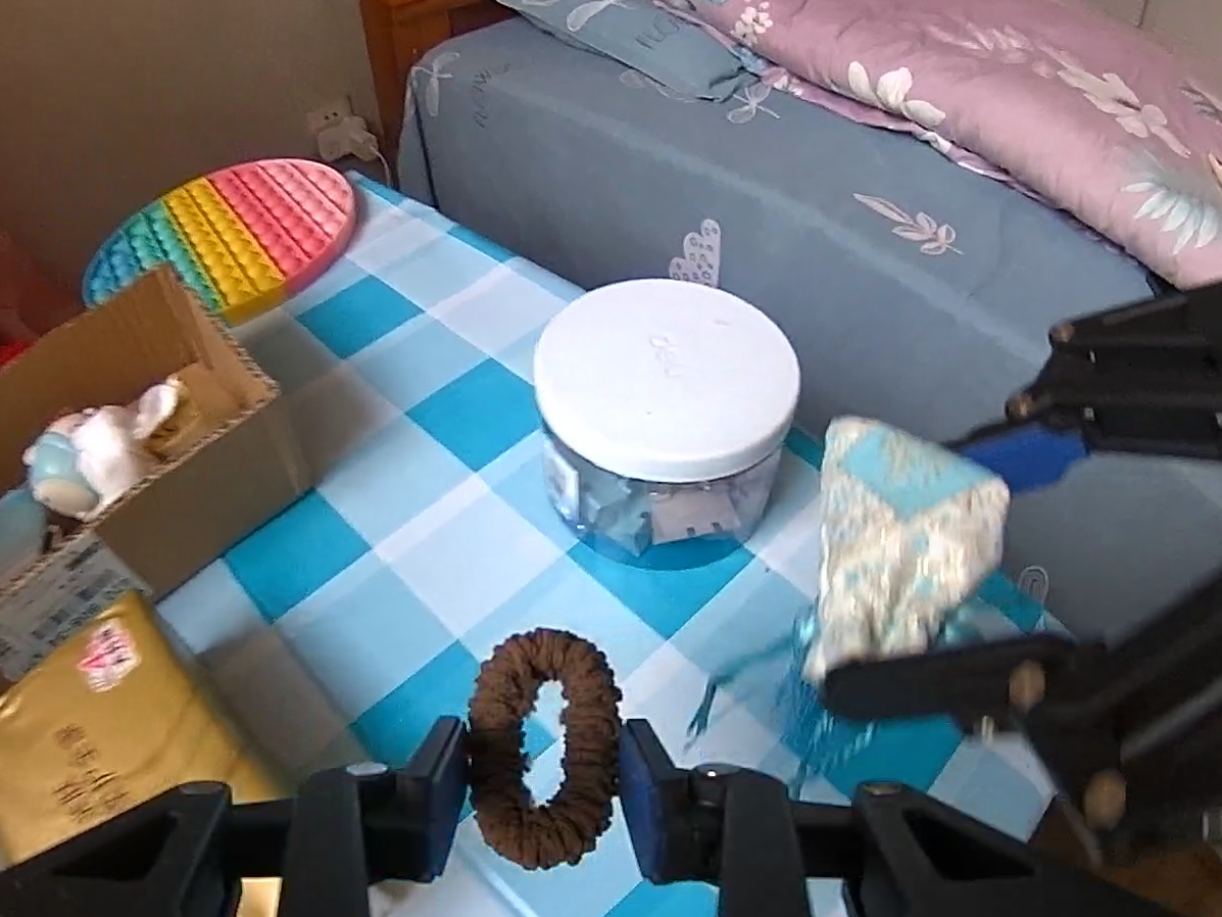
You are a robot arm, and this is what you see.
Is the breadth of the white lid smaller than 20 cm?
Yes

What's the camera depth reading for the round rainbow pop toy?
Approximately 44.5 cm

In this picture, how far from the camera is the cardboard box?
Approximately 29.3 cm

